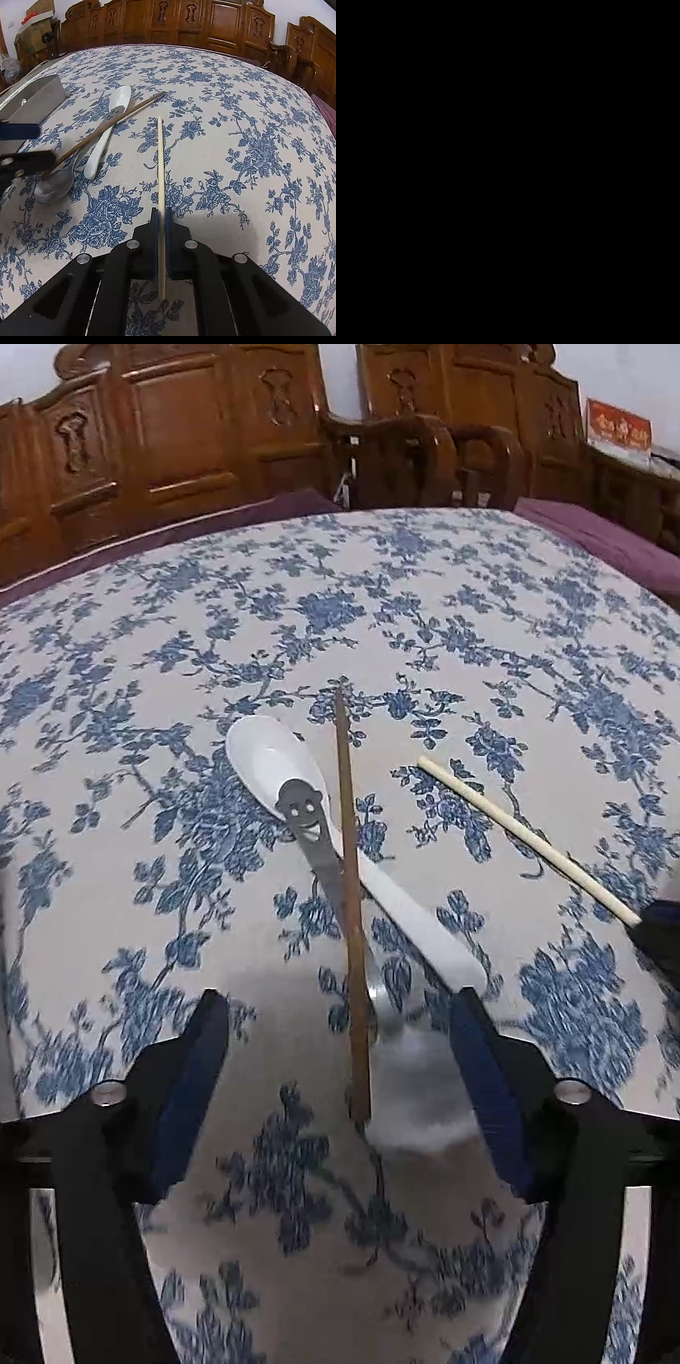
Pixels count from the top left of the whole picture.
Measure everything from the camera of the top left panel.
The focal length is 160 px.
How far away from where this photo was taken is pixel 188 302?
0.087 metres

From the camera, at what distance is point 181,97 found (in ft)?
0.768

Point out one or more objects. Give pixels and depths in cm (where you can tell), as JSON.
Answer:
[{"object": "pale chopstick", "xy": [161, 181], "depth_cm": 14.5}, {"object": "metal spoon", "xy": [55, 184], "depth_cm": 13.1}, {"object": "bench", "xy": [285, 59]}]

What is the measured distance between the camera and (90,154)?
16.5cm

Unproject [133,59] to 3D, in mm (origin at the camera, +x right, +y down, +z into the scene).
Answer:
(-93, -308, 367)

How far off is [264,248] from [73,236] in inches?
6.70

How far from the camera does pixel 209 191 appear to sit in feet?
0.467

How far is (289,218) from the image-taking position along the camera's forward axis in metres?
0.124

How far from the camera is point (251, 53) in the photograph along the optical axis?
2.526 ft

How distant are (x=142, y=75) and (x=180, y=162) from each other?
237 millimetres

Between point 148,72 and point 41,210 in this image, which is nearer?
point 41,210

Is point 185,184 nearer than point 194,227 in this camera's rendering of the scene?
No

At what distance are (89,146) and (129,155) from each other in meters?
0.056

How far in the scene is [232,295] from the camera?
2.10 inches

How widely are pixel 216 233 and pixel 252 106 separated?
22.5 centimetres

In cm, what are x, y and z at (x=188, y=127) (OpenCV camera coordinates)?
(2.5, -5.0, 19.0)

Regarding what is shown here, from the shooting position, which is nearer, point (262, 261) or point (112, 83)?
point (262, 261)

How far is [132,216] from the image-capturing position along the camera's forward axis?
12.7 centimetres
